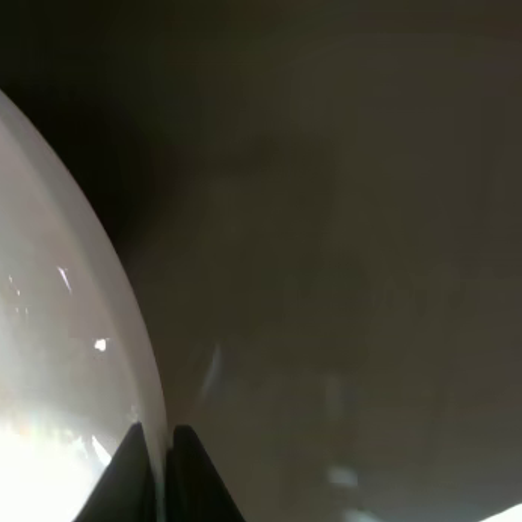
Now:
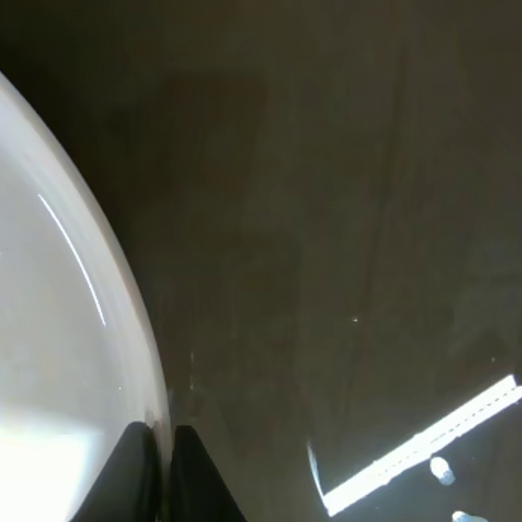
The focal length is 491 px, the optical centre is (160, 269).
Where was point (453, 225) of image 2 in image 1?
[372, 269]
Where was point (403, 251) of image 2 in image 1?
[330, 286]
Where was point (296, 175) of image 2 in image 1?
[245, 222]
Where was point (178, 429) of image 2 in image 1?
on the gripper
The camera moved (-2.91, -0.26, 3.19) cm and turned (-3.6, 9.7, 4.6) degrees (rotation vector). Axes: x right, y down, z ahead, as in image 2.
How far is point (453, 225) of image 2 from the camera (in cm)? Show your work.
Same point in image 1: (372, 269)
Lens distortion: small
Corrected for the turn = (372, 269) rotated by (3.6, -9.7, -4.6) degrees = (278, 226)
Disparity in x = 278 - 453 = -175 px
Pixels from centre = 278 - 160 = 118 px
Depth = (focal length × move right - pixels from centre × move ahead) / disparity = (491 × (-2.91) - 118 × 3.19) / (-175) = (-1428.81 - 376.42) / (-175) = -1805.23 / (-175) = 10.3 cm
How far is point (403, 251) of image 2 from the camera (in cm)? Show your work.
Same point in image 1: (330, 286)
Lens distortion: small
Corrected for the turn = (330, 286) rotated by (3.6, -9.7, -4.6) degrees = (241, 245)
Disparity in x = 241 - 403 = -162 px
Pixels from centre = 241 - 160 = 81 px
Depth = (focal length × move right - pixels from centre × move ahead) / disparity = (491 × (-2.91) - 81 × 3.19) / (-162) = (-1428.81 - 258.39) / (-162) = -1687.2 / (-162) = 10.4 cm
